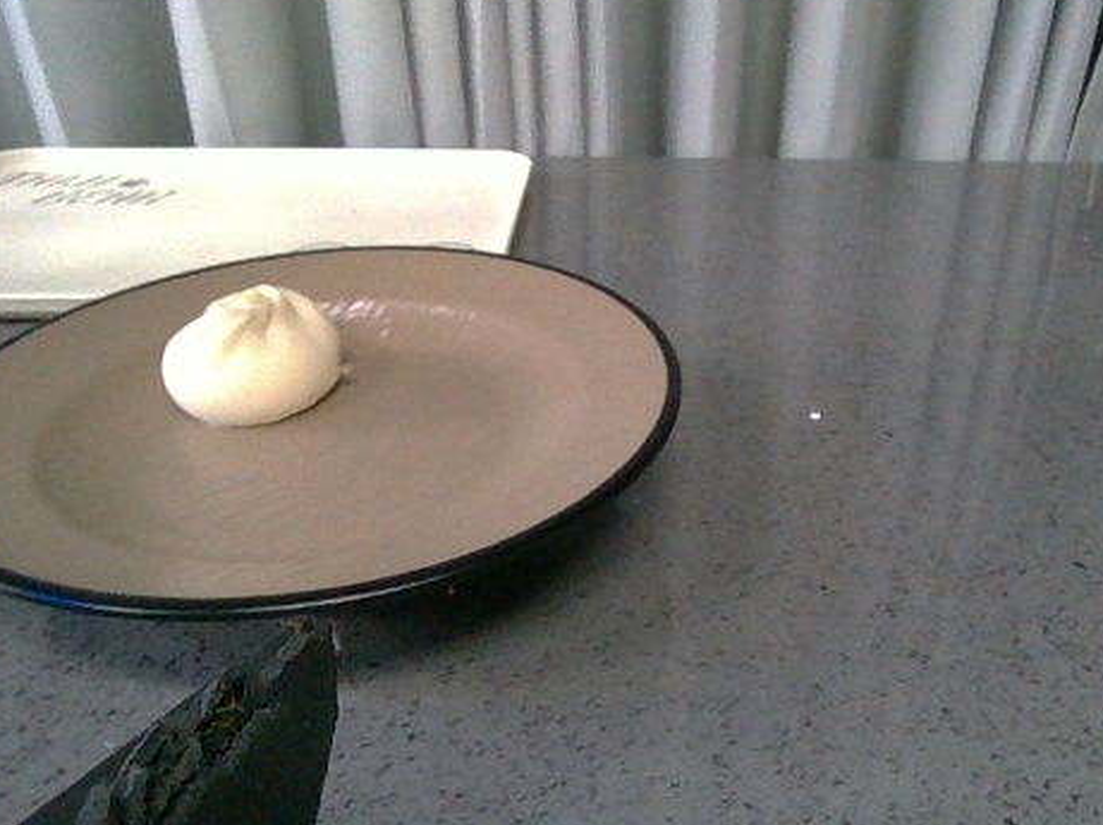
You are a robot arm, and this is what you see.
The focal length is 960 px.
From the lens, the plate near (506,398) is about 33.2 cm away.
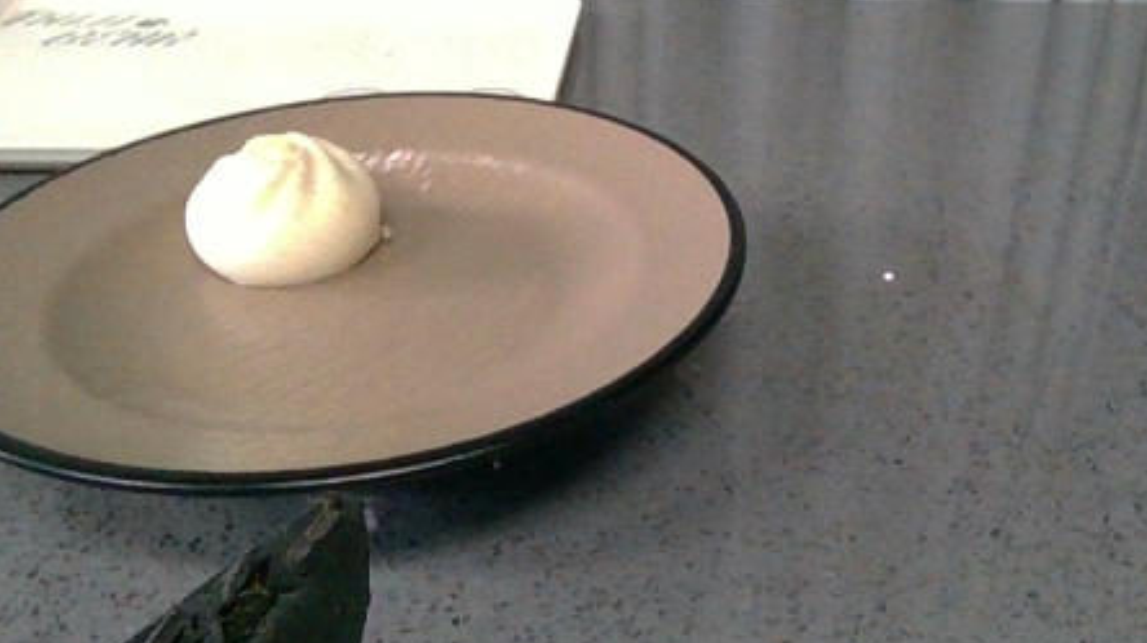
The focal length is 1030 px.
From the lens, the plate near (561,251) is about 33.4 cm away.
